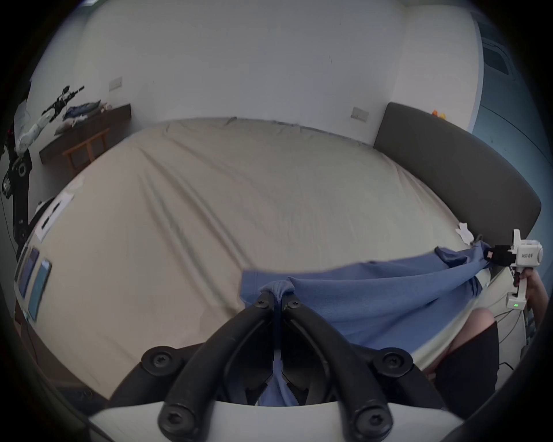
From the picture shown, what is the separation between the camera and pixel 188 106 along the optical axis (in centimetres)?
95.0

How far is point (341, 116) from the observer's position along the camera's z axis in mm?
1156

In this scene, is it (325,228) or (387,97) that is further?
(387,97)

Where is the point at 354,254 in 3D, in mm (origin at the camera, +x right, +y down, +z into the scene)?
(148, 62, 288)

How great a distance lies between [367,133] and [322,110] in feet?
1.688

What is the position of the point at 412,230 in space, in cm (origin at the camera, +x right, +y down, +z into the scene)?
(40.6, 2.6, 38.4)

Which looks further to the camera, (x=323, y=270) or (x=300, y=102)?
(x=300, y=102)

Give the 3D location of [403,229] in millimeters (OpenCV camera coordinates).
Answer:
(363, 22, 380)

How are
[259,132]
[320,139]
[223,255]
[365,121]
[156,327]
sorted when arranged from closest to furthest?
[156,327] → [223,255] → [259,132] → [320,139] → [365,121]

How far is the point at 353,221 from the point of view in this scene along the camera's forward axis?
364 mm

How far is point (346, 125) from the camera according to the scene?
1.219 metres

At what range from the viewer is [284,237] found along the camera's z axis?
29.3 cm

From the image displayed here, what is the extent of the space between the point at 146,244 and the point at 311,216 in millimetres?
328

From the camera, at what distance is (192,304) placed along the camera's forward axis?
0.177 m

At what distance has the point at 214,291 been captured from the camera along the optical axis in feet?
0.651

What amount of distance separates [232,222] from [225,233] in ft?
0.096

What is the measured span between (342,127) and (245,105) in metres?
0.849

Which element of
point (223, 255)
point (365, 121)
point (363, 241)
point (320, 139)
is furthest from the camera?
point (365, 121)

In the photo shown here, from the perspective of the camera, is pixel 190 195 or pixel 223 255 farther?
pixel 190 195

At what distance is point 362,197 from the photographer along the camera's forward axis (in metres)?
0.463

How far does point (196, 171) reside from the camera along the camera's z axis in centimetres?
41.9

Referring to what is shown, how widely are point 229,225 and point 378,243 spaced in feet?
1.047

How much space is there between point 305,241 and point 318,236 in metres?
0.033
